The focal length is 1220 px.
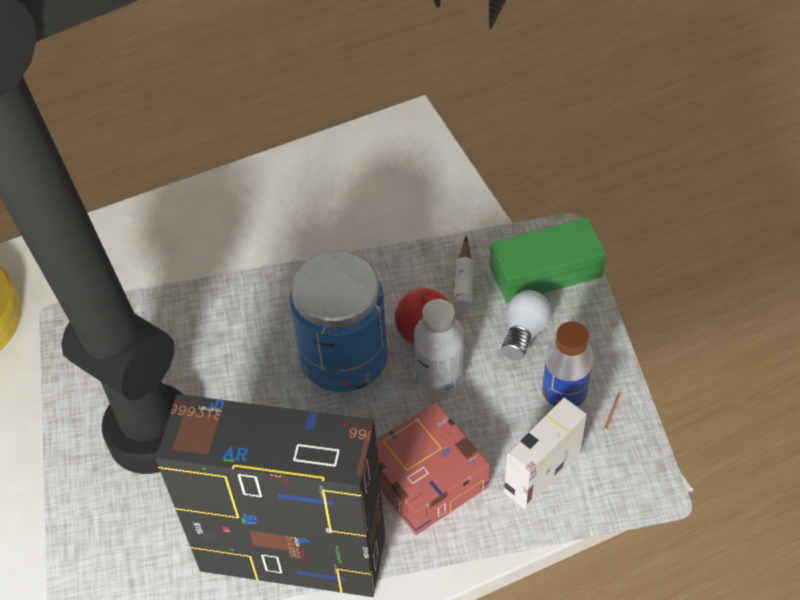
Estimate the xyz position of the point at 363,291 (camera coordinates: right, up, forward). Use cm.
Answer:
(-3.4, 0.8, 114.5)

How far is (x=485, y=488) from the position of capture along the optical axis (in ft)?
3.793

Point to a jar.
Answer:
(339,321)

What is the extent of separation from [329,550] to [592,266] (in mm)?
438

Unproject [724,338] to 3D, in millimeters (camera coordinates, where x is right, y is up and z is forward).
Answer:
(527, -63, 1985)

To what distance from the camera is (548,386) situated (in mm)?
1176

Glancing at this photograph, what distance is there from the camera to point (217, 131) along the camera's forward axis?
90.59 inches

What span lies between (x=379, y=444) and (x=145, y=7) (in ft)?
5.400

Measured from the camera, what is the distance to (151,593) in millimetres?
1107

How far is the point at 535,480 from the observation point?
3.651ft

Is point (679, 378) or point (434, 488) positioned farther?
point (679, 378)

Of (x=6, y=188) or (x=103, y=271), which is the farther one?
(x=103, y=271)

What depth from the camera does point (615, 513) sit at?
3.738 ft

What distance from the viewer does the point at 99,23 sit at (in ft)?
8.183

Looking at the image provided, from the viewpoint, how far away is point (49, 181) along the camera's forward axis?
2.820 ft

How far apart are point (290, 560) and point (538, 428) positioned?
251mm

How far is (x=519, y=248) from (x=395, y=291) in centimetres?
13.9

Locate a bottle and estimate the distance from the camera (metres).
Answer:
[567, 366], 1.137 metres

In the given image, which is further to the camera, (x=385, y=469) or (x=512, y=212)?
(x=512, y=212)
